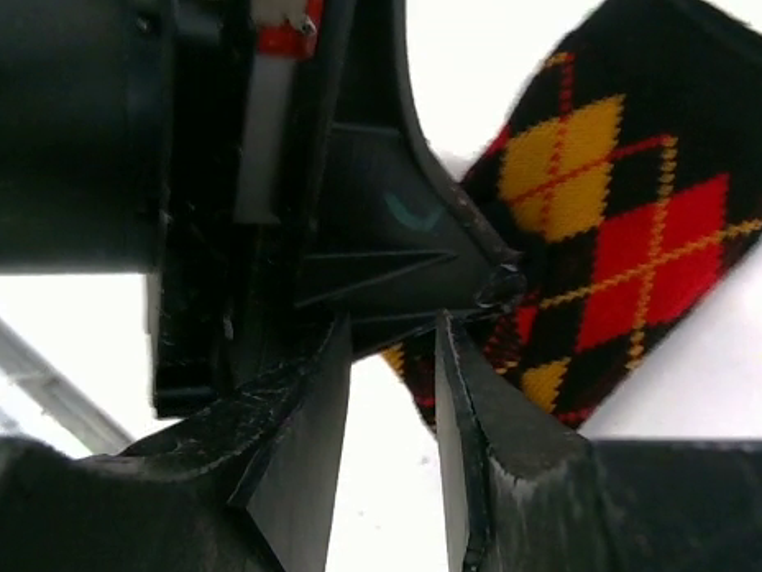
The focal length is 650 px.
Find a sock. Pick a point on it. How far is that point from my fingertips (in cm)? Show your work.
Where the fingertips would meet: at (390, 333), depth ~ 14.9 cm
Sock: at (647, 191), depth ~ 17.9 cm
Ahead = object depth - fingertip depth = 17.9 - 14.9 = 3.0 cm
Right of the fingertips ~ 7.0 cm
Down from the fingertips ~ -3.6 cm
Distance = sqrt(ahead**2 + right**2 + down**2) = sqrt(3.0**2 + 7.0**2 + (-3.6)**2) = 8.4 cm
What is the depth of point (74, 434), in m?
0.250
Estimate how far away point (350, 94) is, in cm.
11.4
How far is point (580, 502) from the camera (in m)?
0.034
